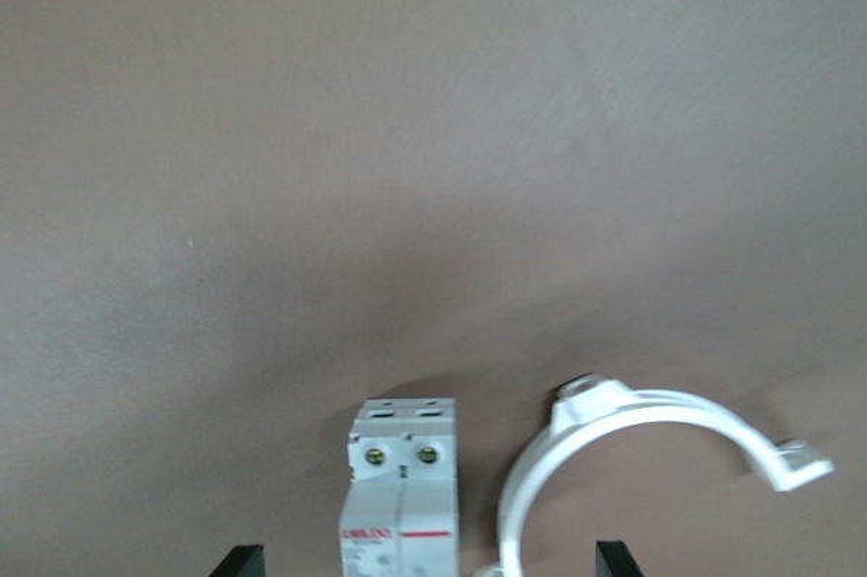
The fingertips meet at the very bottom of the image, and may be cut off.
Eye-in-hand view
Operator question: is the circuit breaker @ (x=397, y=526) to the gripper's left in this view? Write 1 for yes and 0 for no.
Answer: 1
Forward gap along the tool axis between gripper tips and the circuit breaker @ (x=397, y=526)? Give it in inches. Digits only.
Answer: 0.4
